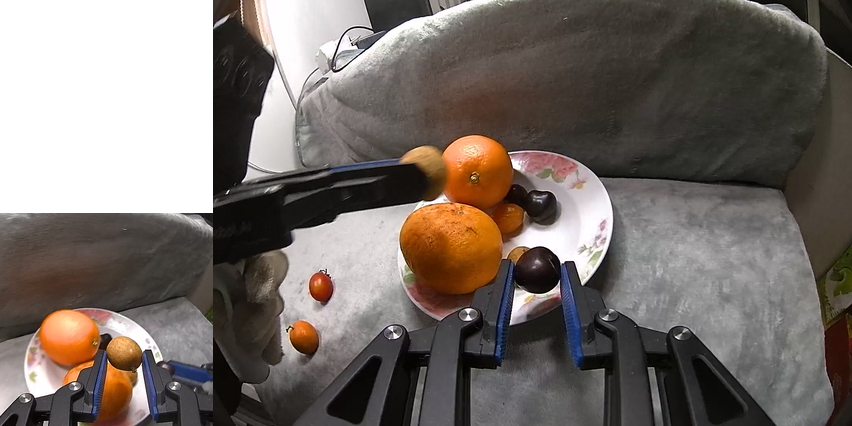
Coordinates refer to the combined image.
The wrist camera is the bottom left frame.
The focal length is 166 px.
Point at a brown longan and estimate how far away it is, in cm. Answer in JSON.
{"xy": [124, 353], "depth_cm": 11.2}
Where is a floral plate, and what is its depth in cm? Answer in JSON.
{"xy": [32, 348], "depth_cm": 18.0}
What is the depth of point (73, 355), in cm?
16.1
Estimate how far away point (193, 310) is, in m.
0.384
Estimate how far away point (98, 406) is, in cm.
7.1
